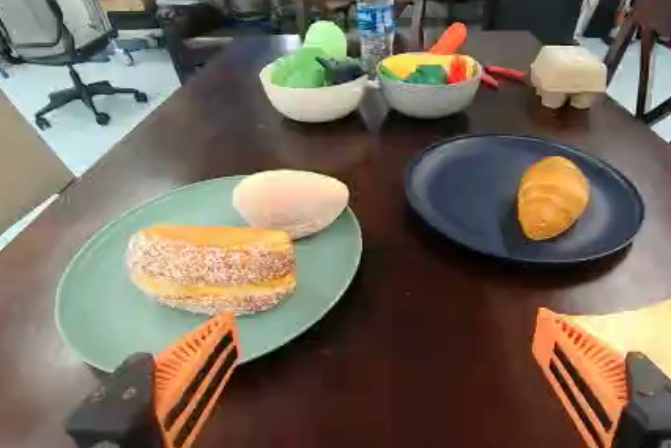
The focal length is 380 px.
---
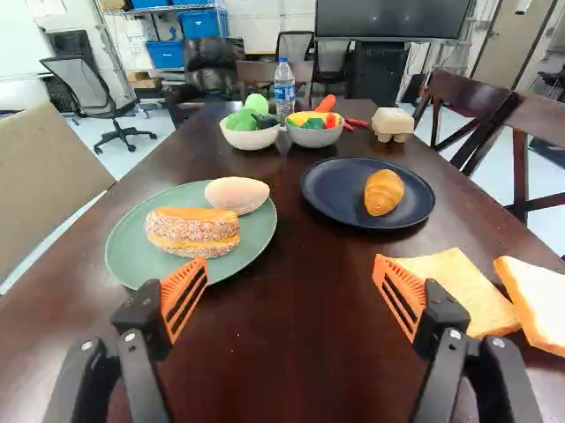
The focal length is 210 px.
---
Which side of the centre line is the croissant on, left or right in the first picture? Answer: right
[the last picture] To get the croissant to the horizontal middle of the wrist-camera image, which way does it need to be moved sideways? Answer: left
